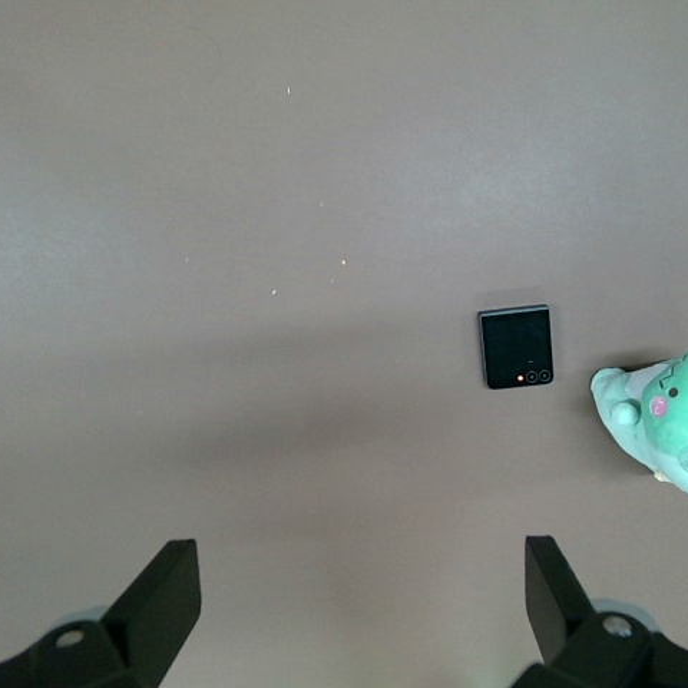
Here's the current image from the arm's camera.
Quick one: is the phone leftward of the tool tip? -> no
Tell me whether the phone is above or below the gripper axis in the wrist view, and how far. Use centimeters. Just the number. Count up as positive. -> +2.4
how far away is the phone from the camera in this shot
Use centimeters. Just the number. -> 58.3
